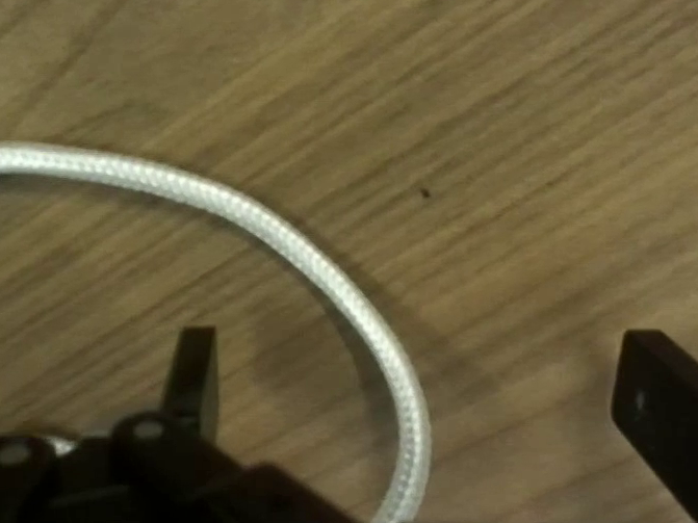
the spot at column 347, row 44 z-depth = 155 mm.
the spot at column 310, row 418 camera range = 181 mm.
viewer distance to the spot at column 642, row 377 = 156 mm.
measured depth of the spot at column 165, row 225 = 165 mm.
